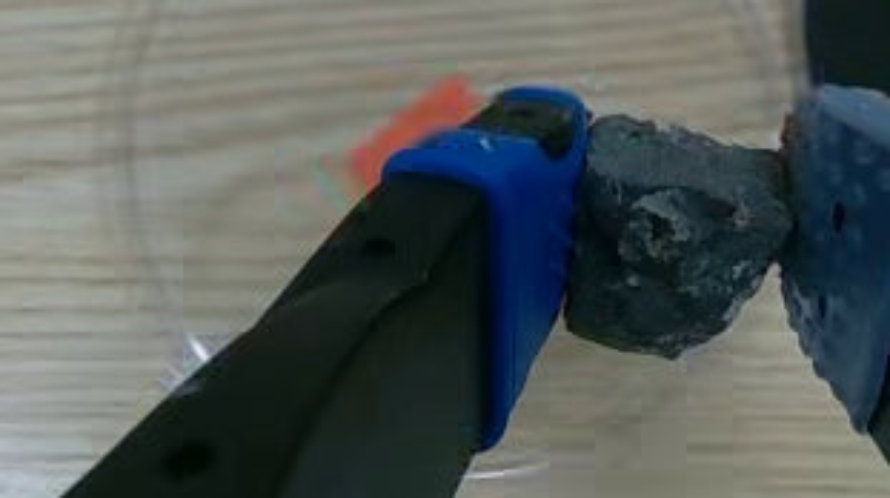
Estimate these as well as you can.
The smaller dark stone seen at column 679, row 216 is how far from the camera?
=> About 127 mm.
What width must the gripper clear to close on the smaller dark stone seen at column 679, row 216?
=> About 23 mm.
